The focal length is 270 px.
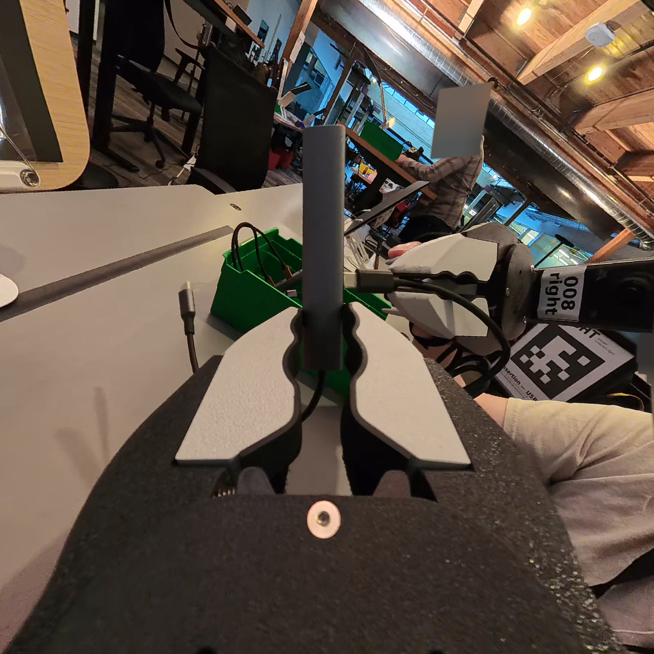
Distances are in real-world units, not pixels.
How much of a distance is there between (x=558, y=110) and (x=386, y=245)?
5.571 meters

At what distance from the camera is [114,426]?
0.244 m

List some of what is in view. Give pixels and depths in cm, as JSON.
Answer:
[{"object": "green bin", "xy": [247, 301], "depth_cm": 38.2}, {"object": "plug", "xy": [371, 281], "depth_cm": 14.3}, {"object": "grey counter", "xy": [106, 248], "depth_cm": 39.1}, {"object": "hub", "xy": [323, 248], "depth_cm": 13.5}]

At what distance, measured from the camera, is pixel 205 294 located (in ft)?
1.437

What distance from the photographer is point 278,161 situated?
4822 millimetres

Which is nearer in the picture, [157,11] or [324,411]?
[324,411]

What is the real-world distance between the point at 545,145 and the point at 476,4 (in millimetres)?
2415

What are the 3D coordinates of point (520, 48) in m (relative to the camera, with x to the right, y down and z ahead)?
(3.052, -4.391, 4.332)

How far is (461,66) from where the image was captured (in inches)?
177.83

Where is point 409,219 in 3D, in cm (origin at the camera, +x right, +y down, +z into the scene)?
(68.3, -88.5, 226.1)

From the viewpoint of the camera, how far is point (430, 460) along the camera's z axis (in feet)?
0.207

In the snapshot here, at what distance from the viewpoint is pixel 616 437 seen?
33.6 cm

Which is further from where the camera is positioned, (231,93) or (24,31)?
(231,93)

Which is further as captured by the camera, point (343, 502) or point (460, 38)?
point (460, 38)

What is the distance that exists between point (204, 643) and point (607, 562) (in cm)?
47.3

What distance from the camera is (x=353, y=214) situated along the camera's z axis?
193.4 cm

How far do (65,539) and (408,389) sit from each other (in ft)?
0.842

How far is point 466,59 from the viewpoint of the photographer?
174.88 inches
